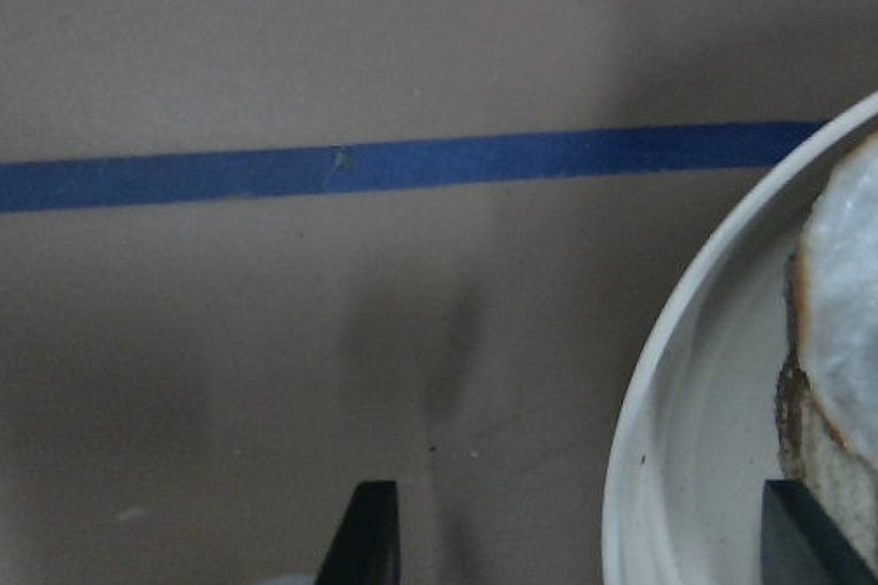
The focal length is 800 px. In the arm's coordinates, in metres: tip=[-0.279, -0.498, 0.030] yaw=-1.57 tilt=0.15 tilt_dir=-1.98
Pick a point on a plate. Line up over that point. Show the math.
Plate: at (694, 443)
Where the gripper would land: (550, 455)
Error right in the image ≈ 0.031 m
Error up in the image ≈ 0.005 m
Image right, in the arm's axes = (cos(yaw), sin(yaw)) = (cos(-1.57), sin(-1.57)) = (0.001, -1.000)
Image up, in the arm's axes = (-sin(yaw), cos(yaw)) = (1.000, 0.001)
Move = error right × image right + error up × image up = 0.031 × (0.001, -1.000) + 0.005 × (1.000, 0.001) = (0.005, -0.031) m
New position = tip + move = (-0.279, -0.498) + (0.005, -0.031) = (-0.274, -0.529) m
Length of the move = √(0.005² + (-0.031)²) = 0.031 m
Lined up already (within 0.02 m)? 0.031 ≥ 0.02, so no
